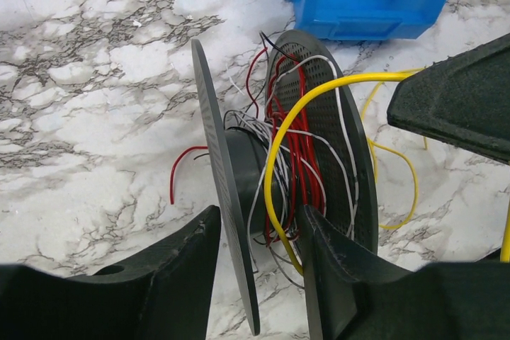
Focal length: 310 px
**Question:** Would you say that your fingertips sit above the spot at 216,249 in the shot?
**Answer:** yep

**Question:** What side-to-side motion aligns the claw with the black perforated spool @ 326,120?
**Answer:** right by 3.7 centimeters

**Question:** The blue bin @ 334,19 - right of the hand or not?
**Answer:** yep

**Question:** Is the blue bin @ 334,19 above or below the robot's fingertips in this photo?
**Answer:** above

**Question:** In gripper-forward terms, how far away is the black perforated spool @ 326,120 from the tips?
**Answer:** 5.5 centimeters

